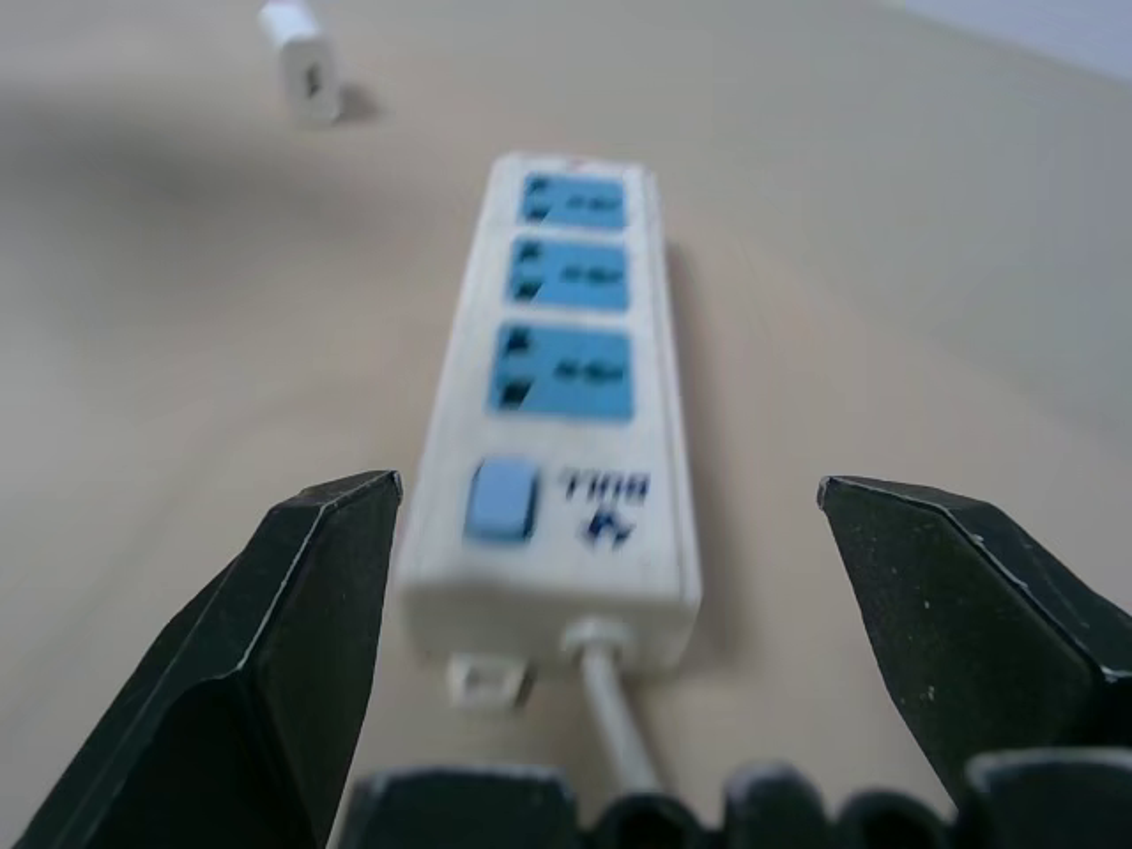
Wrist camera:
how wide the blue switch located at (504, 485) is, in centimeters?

roughly 1.3 centimeters

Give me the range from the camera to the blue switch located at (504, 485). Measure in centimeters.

Its depth is about 14.4 centimeters.

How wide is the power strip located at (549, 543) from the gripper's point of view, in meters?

Looks like 0.059 meters.

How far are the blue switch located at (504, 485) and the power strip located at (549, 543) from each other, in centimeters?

1.6 centimeters

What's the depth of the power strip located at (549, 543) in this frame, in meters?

Roughly 0.138 meters.

